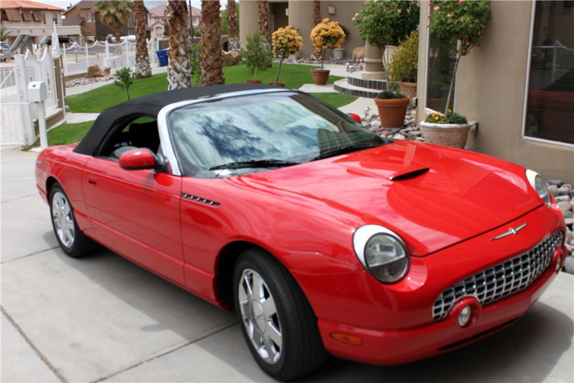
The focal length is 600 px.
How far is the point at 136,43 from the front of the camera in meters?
27.1

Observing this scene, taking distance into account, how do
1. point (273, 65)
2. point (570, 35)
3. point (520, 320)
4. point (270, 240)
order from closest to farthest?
point (270, 240) < point (520, 320) < point (570, 35) < point (273, 65)

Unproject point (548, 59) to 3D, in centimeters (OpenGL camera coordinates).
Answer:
(298, 150, -679)

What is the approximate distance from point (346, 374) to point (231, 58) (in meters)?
28.2

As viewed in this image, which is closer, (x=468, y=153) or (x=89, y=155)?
(x=468, y=153)

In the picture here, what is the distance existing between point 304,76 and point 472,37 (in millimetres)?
15894

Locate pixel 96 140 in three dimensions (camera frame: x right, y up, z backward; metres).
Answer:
(-1.55, 0.42, -4.86)

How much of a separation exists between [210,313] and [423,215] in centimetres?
188

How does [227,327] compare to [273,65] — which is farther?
[273,65]

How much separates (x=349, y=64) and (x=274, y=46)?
748 centimetres

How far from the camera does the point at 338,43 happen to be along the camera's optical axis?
2159 centimetres

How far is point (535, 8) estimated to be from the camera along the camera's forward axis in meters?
6.83

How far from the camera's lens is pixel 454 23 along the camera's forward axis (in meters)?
7.49

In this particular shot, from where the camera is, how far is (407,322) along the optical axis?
267 centimetres

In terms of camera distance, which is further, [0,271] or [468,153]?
[0,271]

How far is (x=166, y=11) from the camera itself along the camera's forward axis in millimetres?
13891

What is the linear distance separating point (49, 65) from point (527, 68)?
13.3m

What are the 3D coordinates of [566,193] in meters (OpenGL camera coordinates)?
(2.96, -0.02, -6.33)

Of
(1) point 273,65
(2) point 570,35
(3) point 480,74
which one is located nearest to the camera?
(2) point 570,35

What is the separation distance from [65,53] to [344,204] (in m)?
33.0

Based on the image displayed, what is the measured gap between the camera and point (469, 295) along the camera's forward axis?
2.80 meters

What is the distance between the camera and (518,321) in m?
3.81

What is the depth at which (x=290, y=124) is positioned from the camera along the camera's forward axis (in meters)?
4.12
